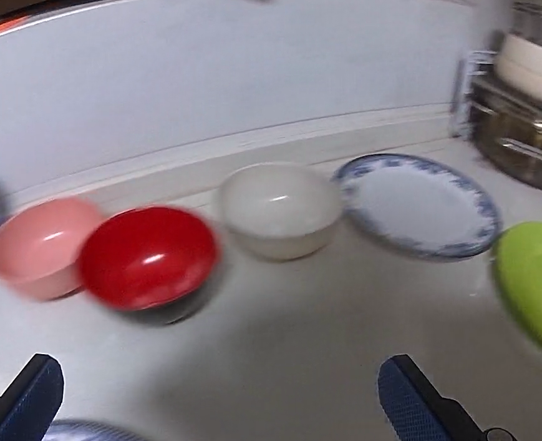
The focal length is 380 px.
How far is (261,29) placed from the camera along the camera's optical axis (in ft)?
1.32

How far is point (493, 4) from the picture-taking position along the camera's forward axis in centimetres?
52.1

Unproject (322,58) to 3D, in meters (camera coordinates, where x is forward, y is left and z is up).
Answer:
(0.457, -0.069, 0.206)

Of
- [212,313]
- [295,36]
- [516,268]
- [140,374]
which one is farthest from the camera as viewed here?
[295,36]

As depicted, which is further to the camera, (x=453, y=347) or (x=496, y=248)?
(x=496, y=248)

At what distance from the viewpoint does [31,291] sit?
287 mm

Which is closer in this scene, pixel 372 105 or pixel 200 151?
pixel 200 151

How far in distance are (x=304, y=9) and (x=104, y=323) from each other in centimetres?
40.5

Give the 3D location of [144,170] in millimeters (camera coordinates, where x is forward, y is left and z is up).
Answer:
(431, 147, 60)

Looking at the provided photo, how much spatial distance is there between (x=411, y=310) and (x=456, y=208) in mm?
193

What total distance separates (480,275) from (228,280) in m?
0.26

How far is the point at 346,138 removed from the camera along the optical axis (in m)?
0.53

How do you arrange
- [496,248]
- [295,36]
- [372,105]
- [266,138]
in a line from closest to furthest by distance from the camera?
[496,248]
[295,36]
[266,138]
[372,105]

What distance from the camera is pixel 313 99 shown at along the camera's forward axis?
0.49m

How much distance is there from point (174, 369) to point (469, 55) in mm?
614

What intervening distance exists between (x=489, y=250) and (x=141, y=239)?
1.228ft

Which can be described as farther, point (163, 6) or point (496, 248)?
point (496, 248)

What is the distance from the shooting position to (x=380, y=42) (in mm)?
479

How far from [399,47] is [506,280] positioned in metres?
0.35

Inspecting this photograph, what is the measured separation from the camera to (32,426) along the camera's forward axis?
0.232 feet

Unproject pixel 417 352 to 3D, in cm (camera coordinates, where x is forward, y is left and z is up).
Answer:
(28.7, -12.3, -10.5)

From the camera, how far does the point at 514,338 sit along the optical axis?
29.2 centimetres

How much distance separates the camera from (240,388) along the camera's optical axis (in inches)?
10.29
